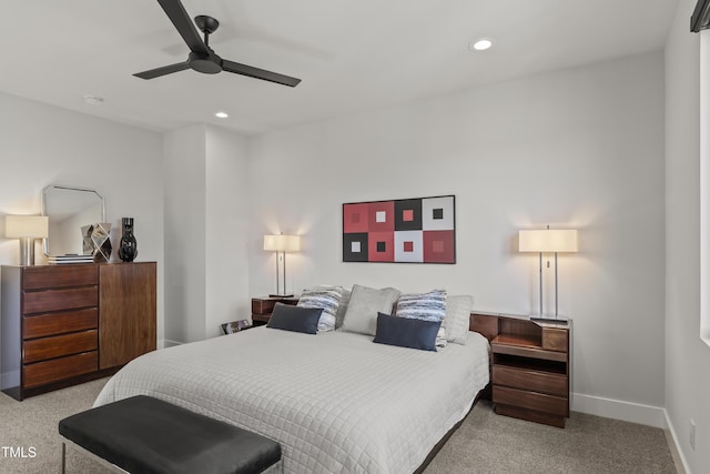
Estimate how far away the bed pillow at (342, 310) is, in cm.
391.6
